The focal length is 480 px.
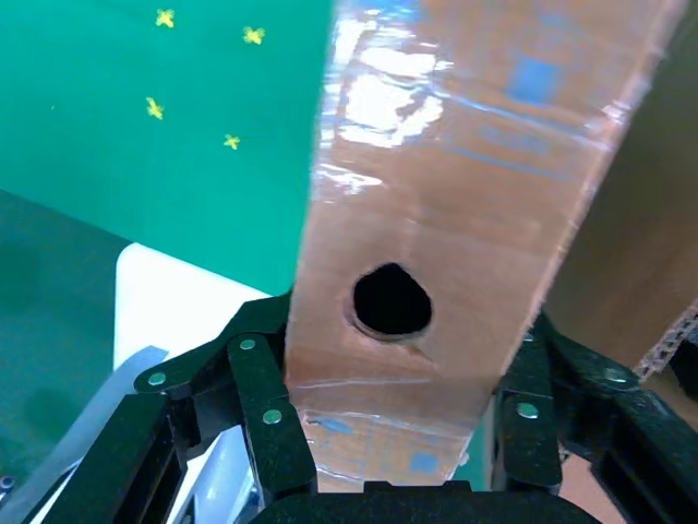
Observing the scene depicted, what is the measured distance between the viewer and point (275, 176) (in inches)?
13.87

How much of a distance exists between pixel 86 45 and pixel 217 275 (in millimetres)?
195

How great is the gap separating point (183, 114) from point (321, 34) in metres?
0.117

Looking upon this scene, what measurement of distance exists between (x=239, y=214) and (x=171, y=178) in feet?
0.192

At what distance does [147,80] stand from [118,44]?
0.028 meters

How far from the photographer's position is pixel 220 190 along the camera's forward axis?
0.370 meters

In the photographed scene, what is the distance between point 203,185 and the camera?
0.370 meters

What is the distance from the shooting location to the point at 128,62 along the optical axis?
0.328 m

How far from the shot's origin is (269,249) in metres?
0.391

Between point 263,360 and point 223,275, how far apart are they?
1.054 feet

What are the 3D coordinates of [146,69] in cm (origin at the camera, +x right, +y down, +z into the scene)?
(-13.8, -13.2, 32.9)

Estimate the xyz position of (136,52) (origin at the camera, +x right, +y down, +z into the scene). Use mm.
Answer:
(-143, -141, 324)

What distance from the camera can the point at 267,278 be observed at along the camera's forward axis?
0.409 m

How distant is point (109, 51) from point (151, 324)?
25.4 centimetres

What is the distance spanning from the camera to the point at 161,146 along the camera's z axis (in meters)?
0.360

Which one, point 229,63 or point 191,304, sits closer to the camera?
point 229,63

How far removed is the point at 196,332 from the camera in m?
0.464

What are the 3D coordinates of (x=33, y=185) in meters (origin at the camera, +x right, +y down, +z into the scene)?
(-0.268, -0.065, 0.408)

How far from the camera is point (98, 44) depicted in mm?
326
